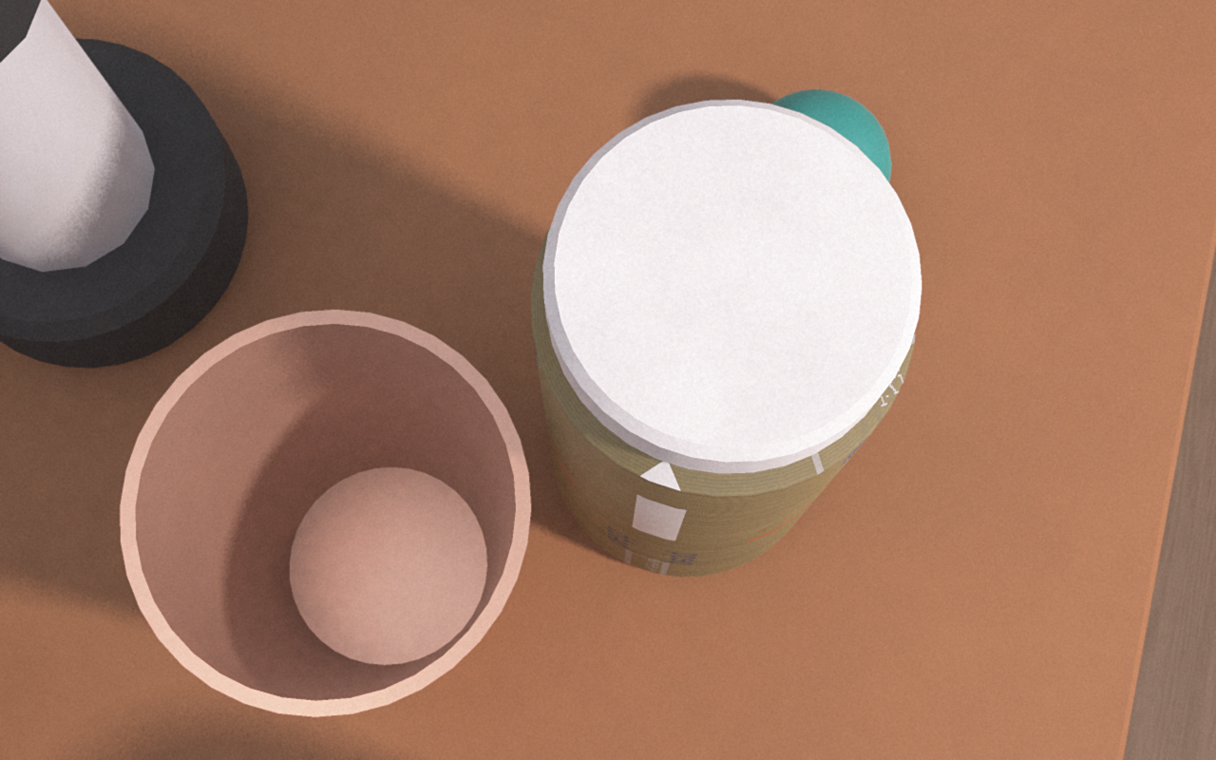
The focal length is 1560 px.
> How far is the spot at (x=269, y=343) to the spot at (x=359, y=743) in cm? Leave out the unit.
12.5
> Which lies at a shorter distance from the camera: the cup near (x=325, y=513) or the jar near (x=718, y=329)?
jar
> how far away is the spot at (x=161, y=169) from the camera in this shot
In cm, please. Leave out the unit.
39.4
